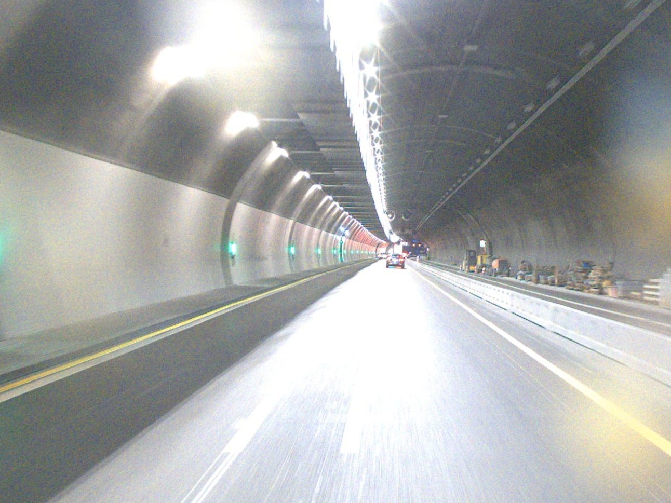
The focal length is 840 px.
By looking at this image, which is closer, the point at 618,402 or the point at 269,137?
the point at 618,402

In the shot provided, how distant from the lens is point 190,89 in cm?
1903

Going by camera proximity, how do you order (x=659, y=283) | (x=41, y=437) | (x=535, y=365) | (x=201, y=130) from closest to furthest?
(x=41, y=437) < (x=535, y=365) < (x=201, y=130) < (x=659, y=283)

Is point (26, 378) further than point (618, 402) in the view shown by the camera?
Yes

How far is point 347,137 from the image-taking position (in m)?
28.8

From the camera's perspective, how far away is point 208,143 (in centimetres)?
2343

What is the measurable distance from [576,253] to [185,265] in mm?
29252

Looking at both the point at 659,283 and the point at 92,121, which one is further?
the point at 659,283

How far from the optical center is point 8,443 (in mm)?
6841

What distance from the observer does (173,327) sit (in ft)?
53.6

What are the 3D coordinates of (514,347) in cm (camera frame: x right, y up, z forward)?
(299, -153, 1385)

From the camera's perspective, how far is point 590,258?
4426cm

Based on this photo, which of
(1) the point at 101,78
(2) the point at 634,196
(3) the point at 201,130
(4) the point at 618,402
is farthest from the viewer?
(2) the point at 634,196

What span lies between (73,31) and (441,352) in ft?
23.7

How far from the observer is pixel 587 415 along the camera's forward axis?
797 centimetres

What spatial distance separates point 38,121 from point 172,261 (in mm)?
10030

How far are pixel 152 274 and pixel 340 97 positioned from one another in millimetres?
6378

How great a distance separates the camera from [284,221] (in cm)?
4626

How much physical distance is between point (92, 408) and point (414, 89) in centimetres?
2766

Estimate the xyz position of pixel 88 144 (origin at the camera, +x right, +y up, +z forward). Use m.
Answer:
(-4.56, 1.89, 15.98)

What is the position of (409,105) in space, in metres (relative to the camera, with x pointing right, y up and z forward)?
(3.38, 6.36, 38.02)

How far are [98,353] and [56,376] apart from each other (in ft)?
7.60

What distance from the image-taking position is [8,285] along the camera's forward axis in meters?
13.5
